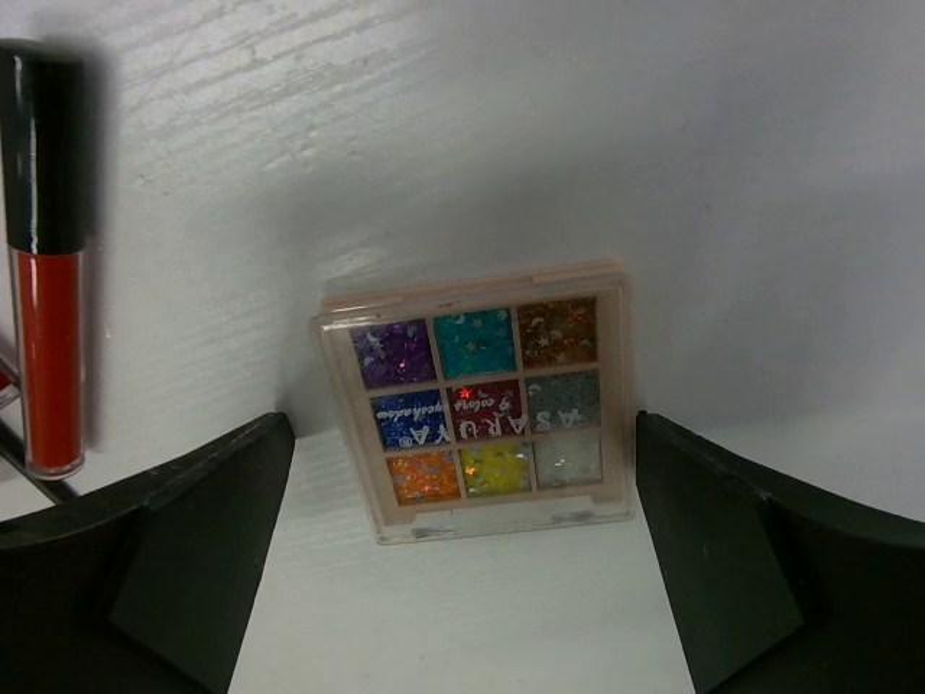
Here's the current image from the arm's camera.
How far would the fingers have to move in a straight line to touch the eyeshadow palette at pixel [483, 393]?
0.7 in.

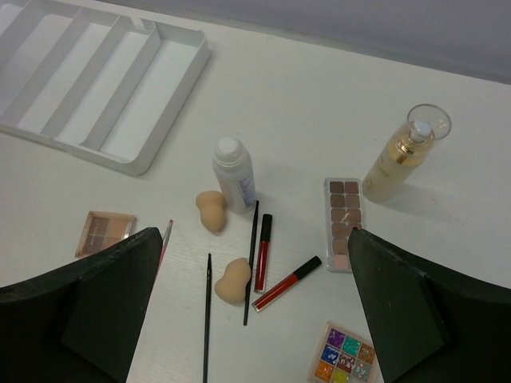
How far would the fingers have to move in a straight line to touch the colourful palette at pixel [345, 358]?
11.4 in.

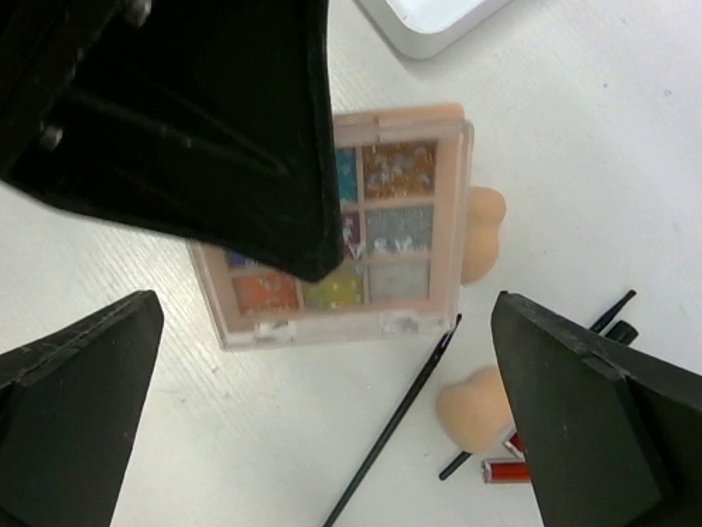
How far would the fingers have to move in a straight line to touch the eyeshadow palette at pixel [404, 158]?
1.7 in.

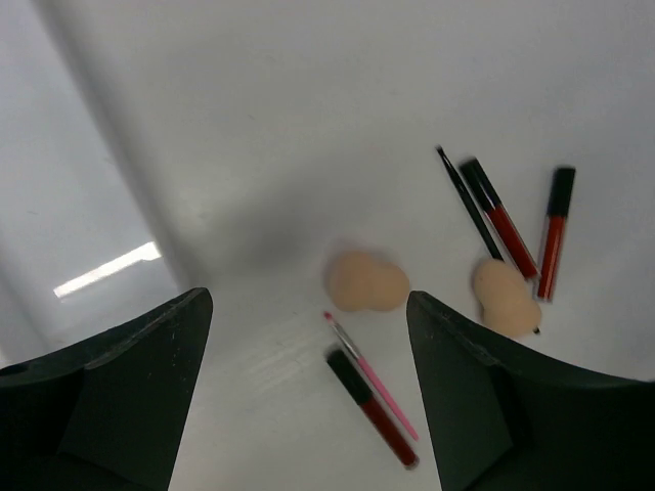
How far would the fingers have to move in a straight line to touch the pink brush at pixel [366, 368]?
5.8 in.

